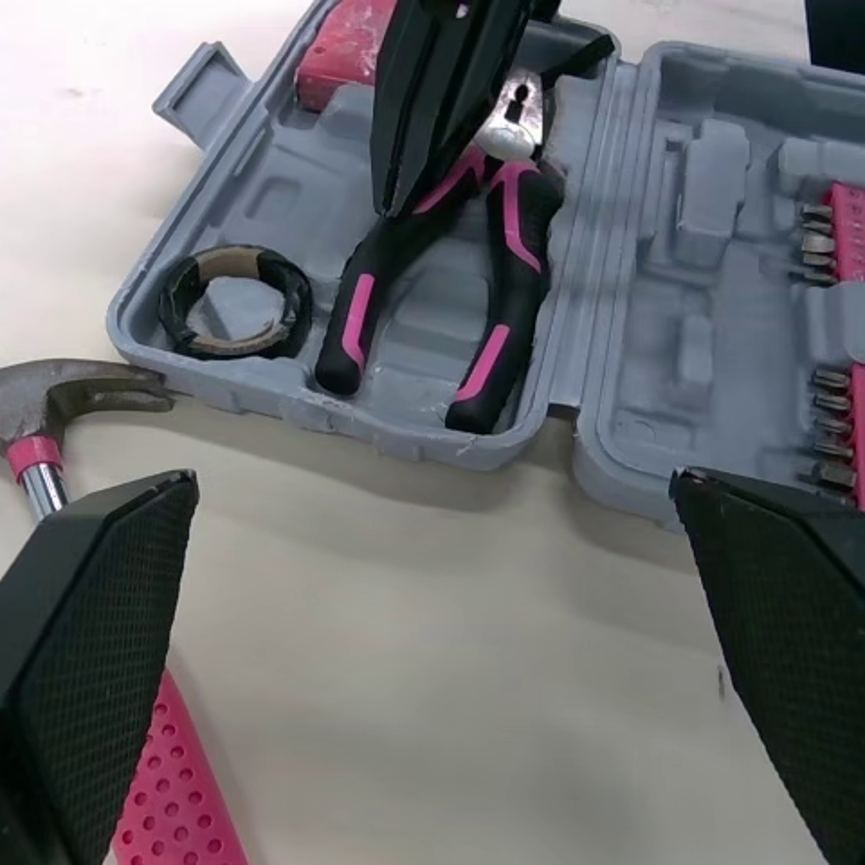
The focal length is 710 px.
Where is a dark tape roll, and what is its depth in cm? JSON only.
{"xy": [186, 283], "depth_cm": 20.6}
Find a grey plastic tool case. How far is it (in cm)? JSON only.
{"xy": [682, 341], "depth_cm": 19.7}
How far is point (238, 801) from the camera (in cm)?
14.5
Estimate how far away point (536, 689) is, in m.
0.156
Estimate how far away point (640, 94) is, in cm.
25.5
